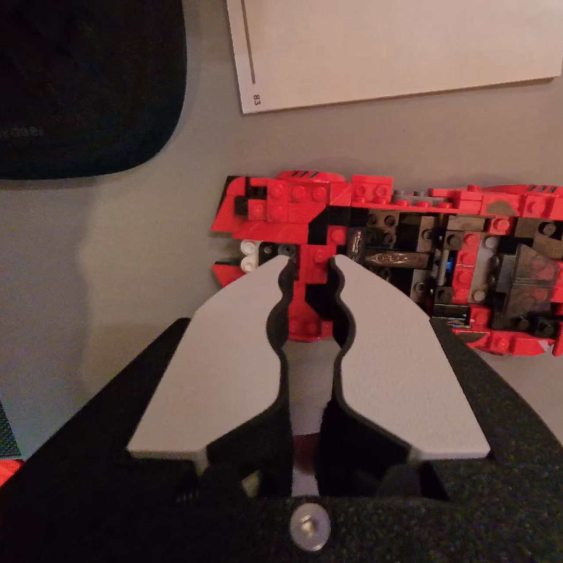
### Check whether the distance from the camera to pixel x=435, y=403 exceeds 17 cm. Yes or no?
No

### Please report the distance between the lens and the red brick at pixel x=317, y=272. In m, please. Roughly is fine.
About 0.14 m

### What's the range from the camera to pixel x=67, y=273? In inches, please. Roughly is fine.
About 7 in

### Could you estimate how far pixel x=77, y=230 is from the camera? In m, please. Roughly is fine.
About 0.18 m

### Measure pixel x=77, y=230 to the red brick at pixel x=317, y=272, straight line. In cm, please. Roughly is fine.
About 12 cm

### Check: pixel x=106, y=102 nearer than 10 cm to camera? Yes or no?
No

